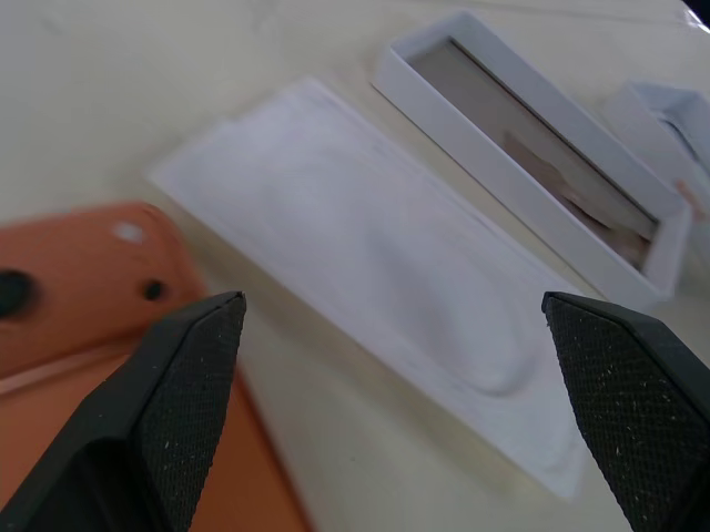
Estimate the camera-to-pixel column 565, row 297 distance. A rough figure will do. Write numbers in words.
Four inches
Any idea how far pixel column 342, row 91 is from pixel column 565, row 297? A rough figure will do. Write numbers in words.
Seven inches
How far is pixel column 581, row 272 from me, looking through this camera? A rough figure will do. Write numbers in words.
Ten inches
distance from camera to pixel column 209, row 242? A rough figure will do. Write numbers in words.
Six inches
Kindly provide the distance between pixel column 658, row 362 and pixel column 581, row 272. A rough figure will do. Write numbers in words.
Eight inches
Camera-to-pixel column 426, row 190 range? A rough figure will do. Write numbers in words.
Nine inches
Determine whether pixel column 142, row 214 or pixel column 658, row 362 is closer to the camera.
Pixel column 658, row 362
